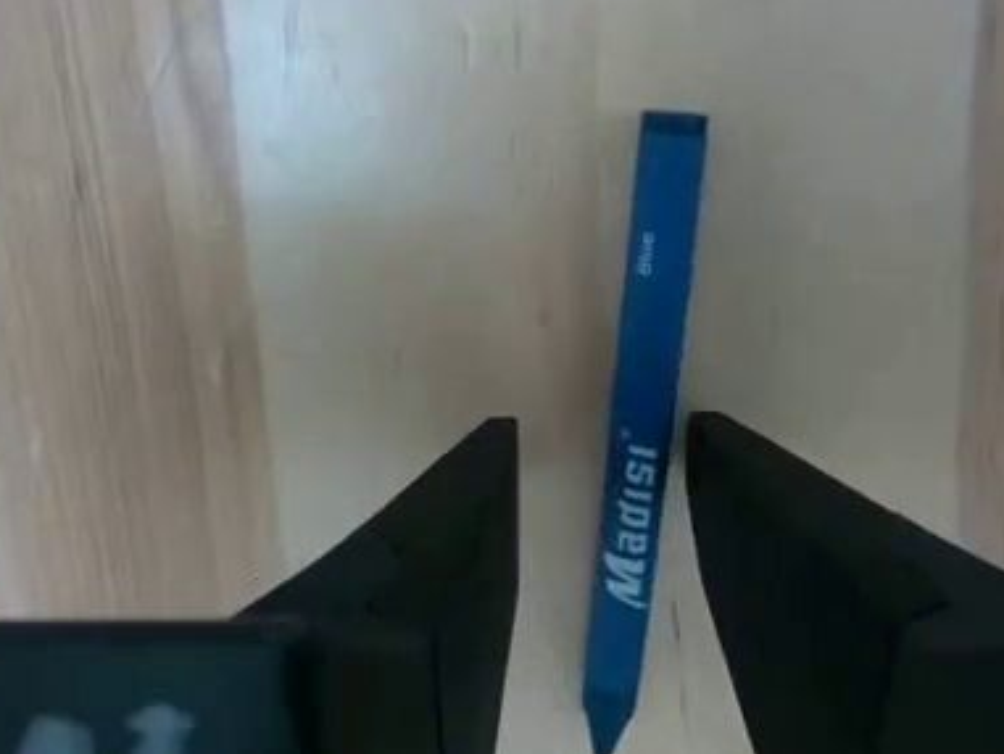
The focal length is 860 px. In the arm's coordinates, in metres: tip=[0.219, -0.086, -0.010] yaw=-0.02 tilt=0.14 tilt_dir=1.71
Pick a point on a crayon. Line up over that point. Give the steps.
Crayon: pixel (636, 425)
Where the gripper would land: (599, 452)
Offset right in the picture ≈ 0.004 m
Offset up in the picture ≈ 0.005 m
Picture right, in the arm's axes = (cos(yaw), sin(yaw)) = (cos(-0.02), sin(-0.02)) = (1.000, -0.020)
Picture up, in the arm's axes = (-sin(yaw), cos(yaw)) = (0.020, 1.000)
Move = offset right × picture right + offset up × picture up = 0.004 × (1.000, -0.020) + 0.005 × (0.020, 1.000) = (0.004, 0.005) m
Goal = tip + move = (0.219, -0.086) + (0.004, 0.005) = (0.223, -0.081) m
Length of the move = √(0.004² + 0.005²) = 0.006 m
Already lined up (within 0.02 m)? 0.006 < 0.02, so yes
